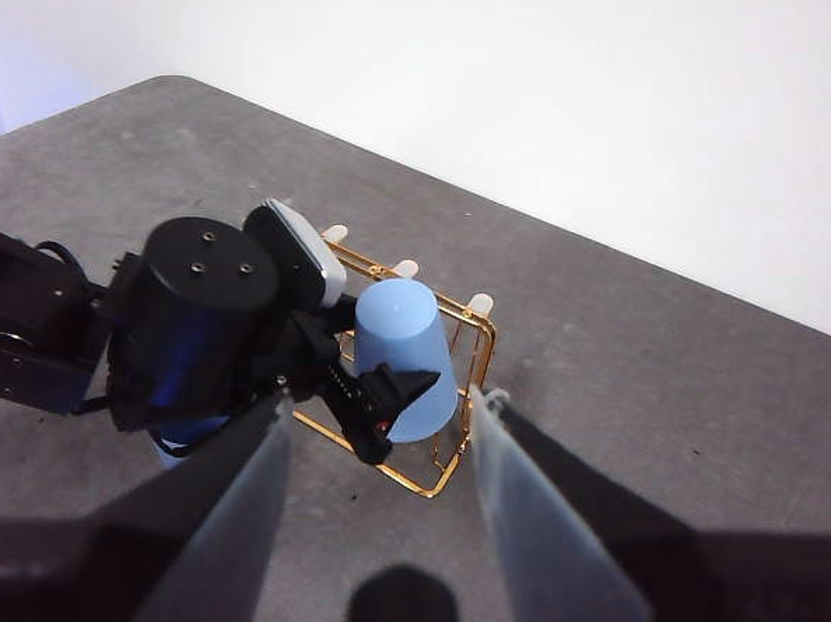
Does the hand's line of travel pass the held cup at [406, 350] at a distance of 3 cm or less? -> Nope.
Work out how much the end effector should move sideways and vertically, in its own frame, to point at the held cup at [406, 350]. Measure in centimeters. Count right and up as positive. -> [0.7, -8.1]
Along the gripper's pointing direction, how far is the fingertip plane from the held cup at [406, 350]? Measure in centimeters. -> 18.4
